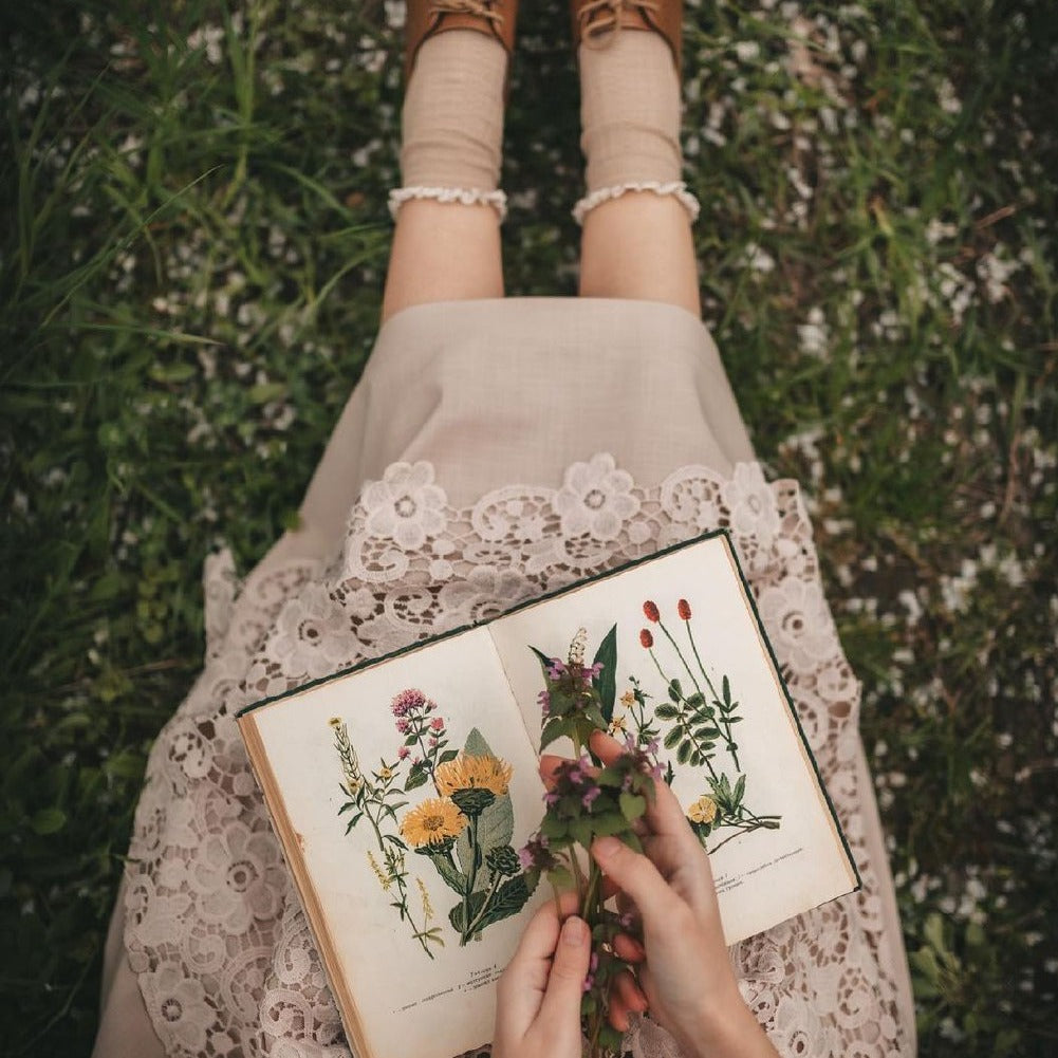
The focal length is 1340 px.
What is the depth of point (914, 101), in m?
1.114
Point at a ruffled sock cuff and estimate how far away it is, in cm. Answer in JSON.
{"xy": [638, 187], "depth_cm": 98.2}
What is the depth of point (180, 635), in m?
1.064
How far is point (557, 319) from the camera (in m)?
0.907
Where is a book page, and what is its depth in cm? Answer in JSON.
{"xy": [702, 723], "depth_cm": 82.8}
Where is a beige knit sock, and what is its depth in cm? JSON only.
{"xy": [631, 118], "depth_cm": 99.7}
